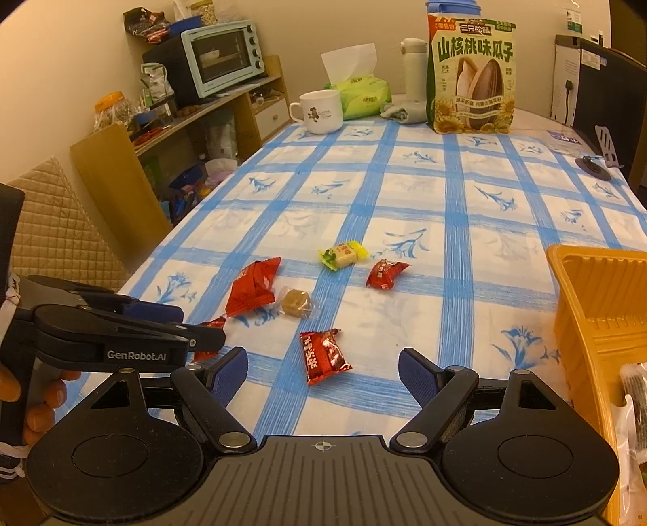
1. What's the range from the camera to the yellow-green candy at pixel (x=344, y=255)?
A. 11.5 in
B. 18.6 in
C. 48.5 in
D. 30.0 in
A
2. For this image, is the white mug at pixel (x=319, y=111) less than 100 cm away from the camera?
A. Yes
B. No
A
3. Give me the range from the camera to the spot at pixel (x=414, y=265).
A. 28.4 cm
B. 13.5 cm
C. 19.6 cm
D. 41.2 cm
A
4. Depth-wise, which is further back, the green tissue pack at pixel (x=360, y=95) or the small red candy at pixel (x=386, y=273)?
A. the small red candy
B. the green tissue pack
B
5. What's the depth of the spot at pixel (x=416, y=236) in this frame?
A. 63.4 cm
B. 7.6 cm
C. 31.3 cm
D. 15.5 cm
C
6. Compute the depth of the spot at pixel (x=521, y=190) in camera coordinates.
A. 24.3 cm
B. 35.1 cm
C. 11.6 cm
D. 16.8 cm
B
